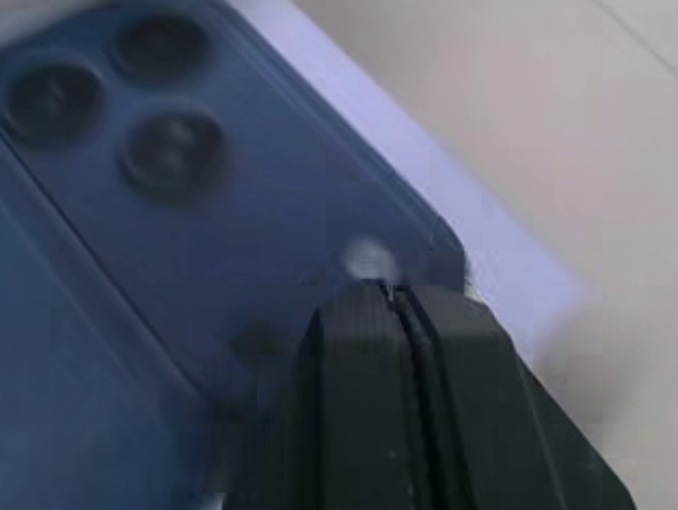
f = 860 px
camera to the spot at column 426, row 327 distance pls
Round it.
0.08 m

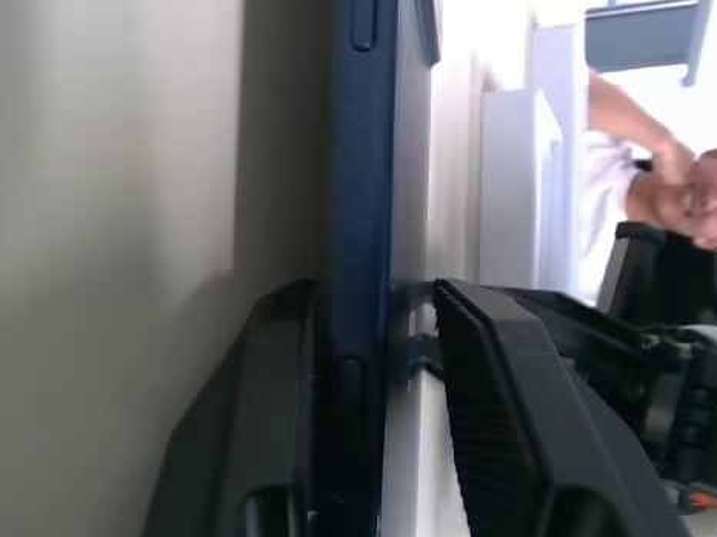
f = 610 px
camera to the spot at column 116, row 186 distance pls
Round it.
0.07 m

